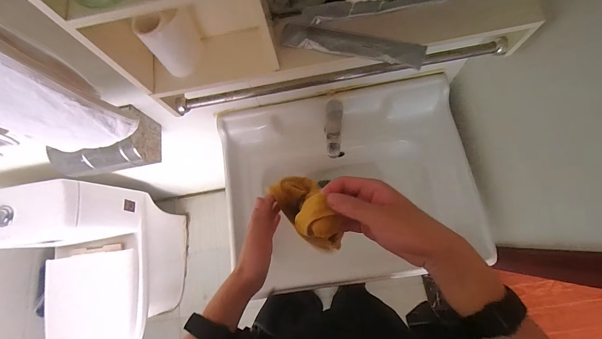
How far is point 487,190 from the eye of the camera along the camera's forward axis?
2.118 feet

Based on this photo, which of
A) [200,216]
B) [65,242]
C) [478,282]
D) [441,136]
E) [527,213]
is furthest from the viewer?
[200,216]

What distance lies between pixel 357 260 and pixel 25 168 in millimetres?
1191

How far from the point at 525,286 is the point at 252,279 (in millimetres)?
1336

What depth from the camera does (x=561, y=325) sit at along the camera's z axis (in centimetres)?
109.3

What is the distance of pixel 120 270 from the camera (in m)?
1.02

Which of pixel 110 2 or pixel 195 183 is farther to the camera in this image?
pixel 195 183

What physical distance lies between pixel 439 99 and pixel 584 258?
0.42 meters

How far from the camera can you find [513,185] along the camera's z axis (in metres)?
0.58

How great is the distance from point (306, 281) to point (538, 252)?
49.1 centimetres

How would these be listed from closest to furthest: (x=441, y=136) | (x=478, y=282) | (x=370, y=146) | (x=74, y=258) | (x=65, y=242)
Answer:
(x=478, y=282) → (x=441, y=136) → (x=370, y=146) → (x=65, y=242) → (x=74, y=258)

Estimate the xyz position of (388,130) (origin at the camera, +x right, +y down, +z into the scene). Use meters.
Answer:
(0.237, -0.105, 0.742)

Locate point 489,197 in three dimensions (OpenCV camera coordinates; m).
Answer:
(0.443, 0.067, 0.642)

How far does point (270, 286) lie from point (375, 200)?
1.412ft

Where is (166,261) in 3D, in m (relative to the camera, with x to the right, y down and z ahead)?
(-0.620, 0.427, 1.261)

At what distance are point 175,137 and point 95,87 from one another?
1003 millimetres

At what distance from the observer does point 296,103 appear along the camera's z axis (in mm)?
725

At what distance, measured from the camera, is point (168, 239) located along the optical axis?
1.28 metres

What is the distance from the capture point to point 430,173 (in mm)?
702

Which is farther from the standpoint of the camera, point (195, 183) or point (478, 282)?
point (195, 183)

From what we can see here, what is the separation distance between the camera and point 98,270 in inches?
40.56

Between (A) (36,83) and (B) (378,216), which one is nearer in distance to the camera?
(B) (378,216)

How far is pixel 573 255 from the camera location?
0.51 m
